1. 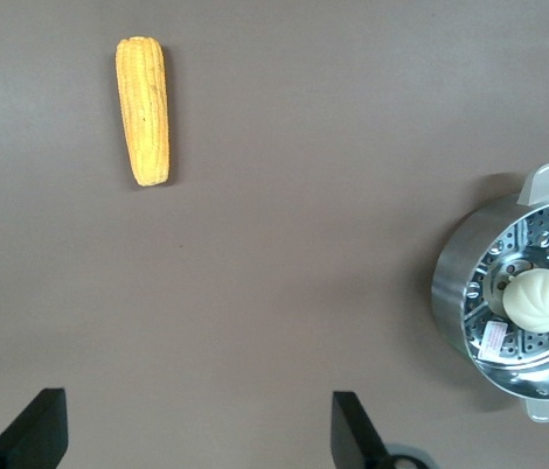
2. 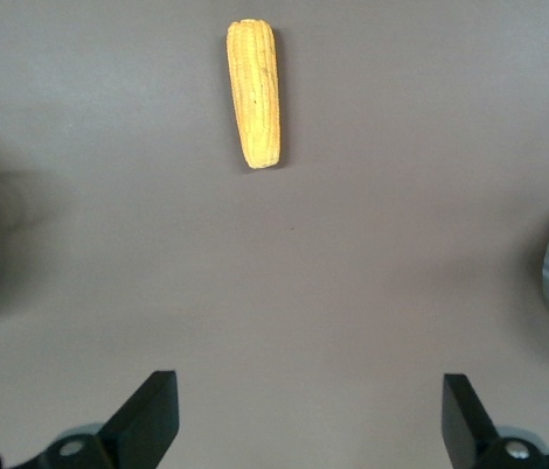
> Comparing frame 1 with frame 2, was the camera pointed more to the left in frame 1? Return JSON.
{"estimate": "no"}
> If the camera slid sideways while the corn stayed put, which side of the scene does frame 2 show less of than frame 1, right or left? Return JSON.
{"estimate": "right"}
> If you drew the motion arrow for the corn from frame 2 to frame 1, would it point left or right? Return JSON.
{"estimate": "left"}
